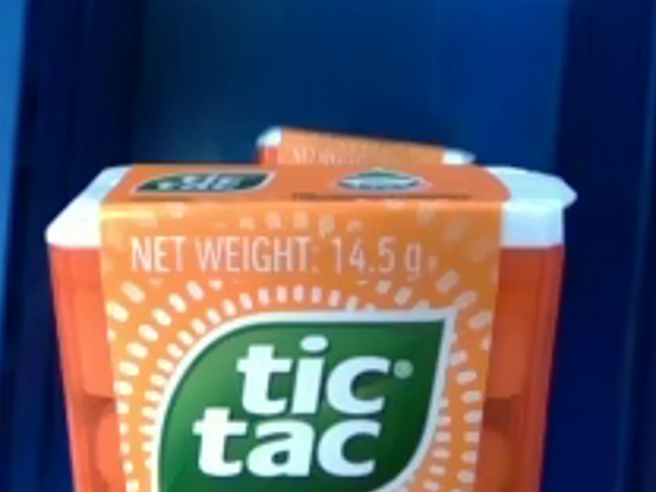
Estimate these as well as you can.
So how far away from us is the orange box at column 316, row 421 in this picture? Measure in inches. 3.0 inches.
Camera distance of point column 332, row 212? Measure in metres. 0.073 metres.
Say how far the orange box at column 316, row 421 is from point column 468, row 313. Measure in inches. 0.5 inches.
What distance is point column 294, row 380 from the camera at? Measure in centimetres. 7.4 centimetres.
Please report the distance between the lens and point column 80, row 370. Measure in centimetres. 7.6 centimetres.
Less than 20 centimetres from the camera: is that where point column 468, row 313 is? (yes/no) Yes.
